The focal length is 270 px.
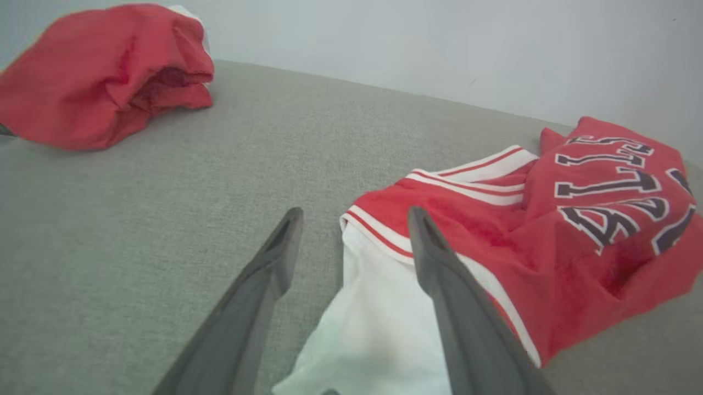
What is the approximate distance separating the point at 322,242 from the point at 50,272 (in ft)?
0.536

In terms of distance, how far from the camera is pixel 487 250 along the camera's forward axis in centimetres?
16.1

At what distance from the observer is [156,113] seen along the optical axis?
0.258 metres

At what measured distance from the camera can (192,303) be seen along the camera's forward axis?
152mm

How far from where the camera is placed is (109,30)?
0.676 ft

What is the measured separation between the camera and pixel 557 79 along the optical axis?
1.886ft

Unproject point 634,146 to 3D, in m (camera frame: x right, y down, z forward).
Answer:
(0.238, -0.038, 0.214)

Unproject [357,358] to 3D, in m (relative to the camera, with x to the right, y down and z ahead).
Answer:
(0.004, 0.087, 0.138)

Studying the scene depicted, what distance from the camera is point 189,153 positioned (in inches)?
9.01

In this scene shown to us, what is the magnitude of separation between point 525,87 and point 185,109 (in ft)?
2.157

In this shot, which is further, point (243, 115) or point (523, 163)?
point (243, 115)

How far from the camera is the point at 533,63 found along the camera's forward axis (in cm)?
55.5

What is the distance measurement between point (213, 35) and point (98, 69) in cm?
39.7

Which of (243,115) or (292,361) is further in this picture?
(243,115)

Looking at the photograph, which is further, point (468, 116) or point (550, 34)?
point (550, 34)

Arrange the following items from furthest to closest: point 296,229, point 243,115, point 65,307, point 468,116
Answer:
point 468,116, point 243,115, point 65,307, point 296,229

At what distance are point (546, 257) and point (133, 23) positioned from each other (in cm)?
34.2

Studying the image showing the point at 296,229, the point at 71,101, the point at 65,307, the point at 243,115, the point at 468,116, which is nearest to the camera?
the point at 296,229

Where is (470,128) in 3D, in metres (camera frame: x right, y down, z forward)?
(0.154, -0.080, 0.343)

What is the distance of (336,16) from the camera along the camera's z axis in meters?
0.504

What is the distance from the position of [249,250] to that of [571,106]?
76.6 centimetres

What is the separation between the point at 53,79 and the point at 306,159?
20.0 centimetres

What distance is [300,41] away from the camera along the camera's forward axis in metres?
0.532
